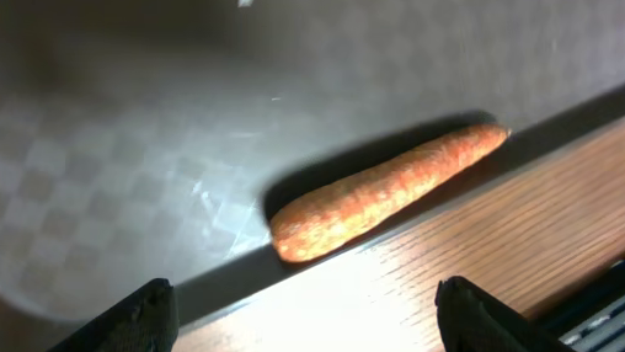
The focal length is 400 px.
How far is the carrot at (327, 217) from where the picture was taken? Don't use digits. seventeen centimetres
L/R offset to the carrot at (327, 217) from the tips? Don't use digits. one centimetre to the right
